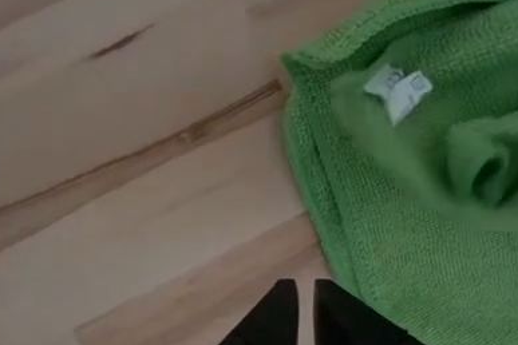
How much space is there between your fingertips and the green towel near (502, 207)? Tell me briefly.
128mm.
